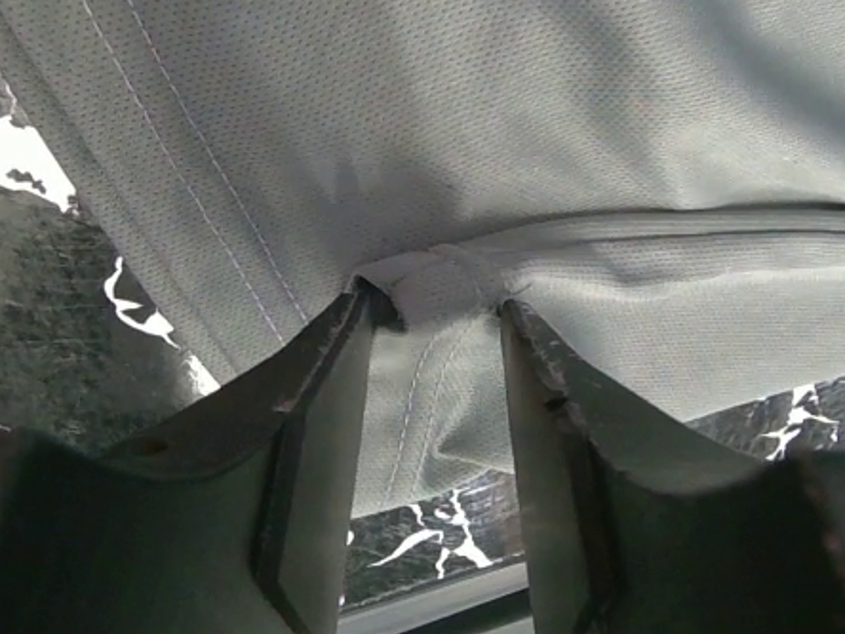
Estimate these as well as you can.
Question: How far to go forward till I'm level with the grey cloth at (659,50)?
Answer: 36 mm.

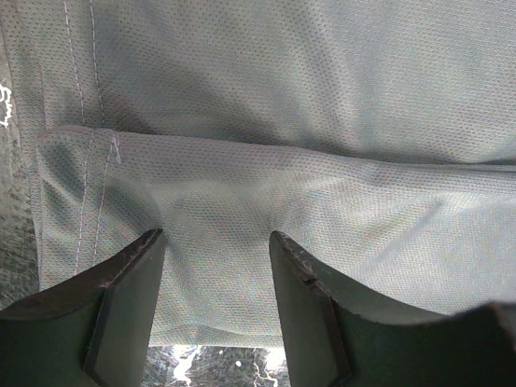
Question: How far to go forward till I'm level with the grey cloth at (361,68)?
Answer: 35 mm.

